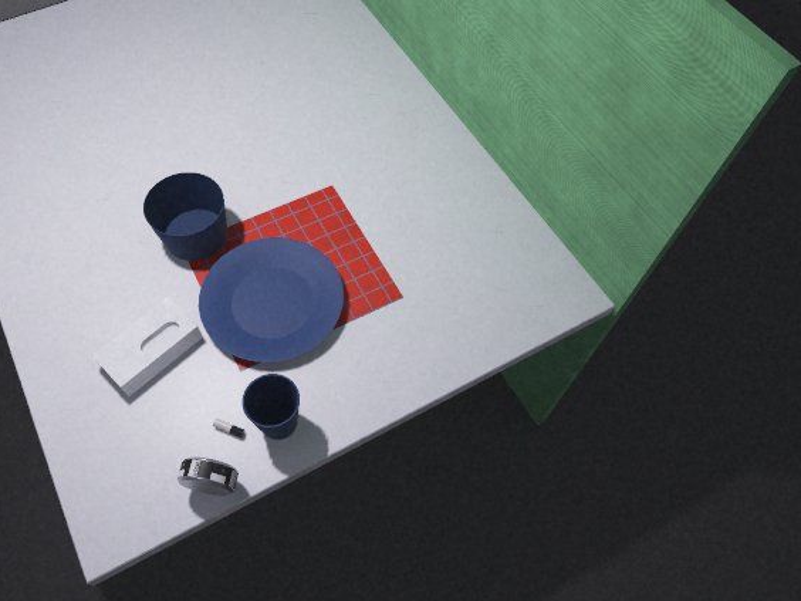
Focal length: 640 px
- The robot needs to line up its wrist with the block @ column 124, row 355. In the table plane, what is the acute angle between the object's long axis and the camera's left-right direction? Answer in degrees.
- ~47 deg
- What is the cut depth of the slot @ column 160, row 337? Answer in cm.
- ~1.0 centimeters
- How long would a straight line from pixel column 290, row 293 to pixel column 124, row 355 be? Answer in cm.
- ~29.8 centimeters
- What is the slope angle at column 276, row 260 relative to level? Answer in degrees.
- ~18 deg
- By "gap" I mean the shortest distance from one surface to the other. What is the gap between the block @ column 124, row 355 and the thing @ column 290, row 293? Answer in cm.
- ~0.8 centimeters
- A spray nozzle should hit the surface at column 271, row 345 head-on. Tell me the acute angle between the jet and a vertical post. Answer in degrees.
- ~20 deg
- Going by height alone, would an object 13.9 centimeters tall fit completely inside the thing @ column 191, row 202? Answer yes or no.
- no
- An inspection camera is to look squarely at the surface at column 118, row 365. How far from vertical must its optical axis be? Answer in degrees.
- ~0 deg
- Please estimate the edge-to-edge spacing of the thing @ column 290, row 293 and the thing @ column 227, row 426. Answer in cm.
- ~10.6 centimeters
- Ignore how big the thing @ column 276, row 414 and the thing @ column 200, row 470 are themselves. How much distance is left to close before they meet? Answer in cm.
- ~6.7 centimeters
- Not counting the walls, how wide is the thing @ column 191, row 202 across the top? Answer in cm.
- ~13.8 centimeters
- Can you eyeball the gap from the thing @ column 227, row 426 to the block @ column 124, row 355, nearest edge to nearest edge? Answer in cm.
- ~13.6 centimeters
